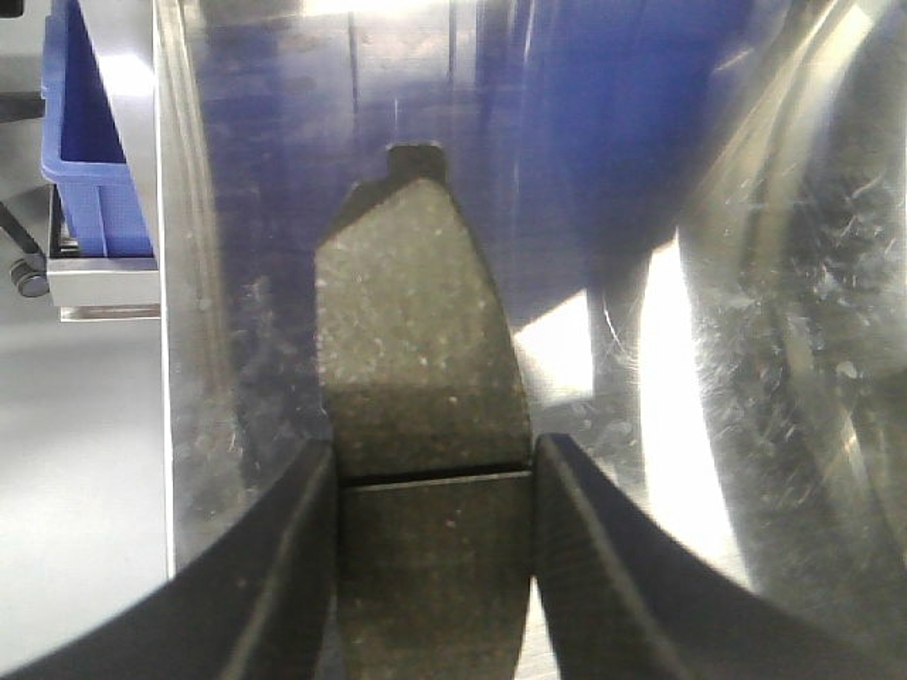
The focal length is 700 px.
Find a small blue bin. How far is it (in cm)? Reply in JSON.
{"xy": [82, 162], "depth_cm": 86.5}
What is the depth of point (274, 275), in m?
0.333
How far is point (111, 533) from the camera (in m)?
1.015
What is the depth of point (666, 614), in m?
0.067
